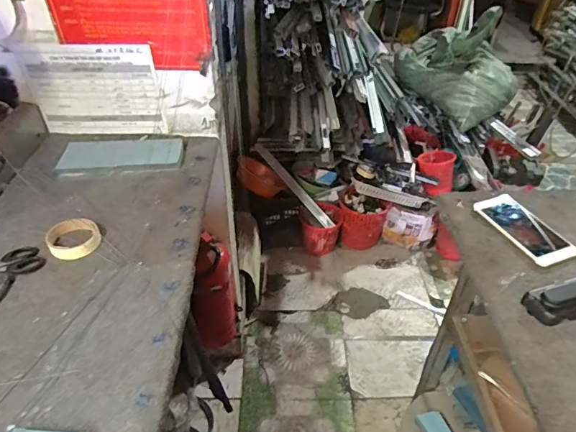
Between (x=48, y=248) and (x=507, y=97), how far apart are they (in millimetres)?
2129

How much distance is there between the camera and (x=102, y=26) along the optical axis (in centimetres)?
94.7

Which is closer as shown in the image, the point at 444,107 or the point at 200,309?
the point at 200,309

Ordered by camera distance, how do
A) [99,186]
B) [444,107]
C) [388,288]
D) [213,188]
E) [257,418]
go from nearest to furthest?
[99,186] < [213,188] < [257,418] < [388,288] < [444,107]

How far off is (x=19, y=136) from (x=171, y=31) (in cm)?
39.5

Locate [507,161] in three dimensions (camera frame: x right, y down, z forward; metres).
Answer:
(1.022, -0.251, 1.989)

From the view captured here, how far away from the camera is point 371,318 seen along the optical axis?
172.8cm

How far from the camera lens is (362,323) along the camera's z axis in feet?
5.65

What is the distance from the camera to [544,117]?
2126 mm

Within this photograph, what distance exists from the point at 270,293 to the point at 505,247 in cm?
134.3

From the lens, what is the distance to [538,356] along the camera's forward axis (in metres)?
0.49

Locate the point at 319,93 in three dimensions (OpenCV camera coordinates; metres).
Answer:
(0.143, -0.539, 1.935)

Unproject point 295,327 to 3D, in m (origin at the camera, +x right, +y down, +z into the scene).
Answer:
(0.033, 0.458, 1.724)

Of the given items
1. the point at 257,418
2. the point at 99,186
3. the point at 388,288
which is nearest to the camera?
the point at 99,186

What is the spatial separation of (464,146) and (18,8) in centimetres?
177.1

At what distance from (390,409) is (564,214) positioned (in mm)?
1048

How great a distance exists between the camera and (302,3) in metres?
1.60

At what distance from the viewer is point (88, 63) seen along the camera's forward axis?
952mm

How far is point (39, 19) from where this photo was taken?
3.008ft

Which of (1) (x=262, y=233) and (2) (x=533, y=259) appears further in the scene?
(1) (x=262, y=233)

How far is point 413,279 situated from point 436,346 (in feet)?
3.39

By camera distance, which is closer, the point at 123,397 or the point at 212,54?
the point at 123,397

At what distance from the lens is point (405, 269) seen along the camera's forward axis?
1957 millimetres
